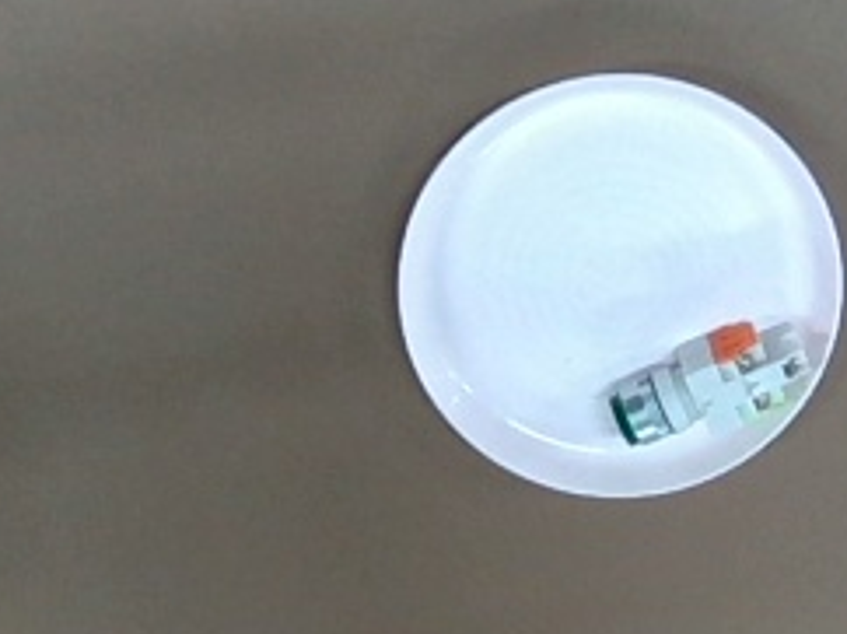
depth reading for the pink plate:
57.5 cm
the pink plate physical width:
18.7 cm
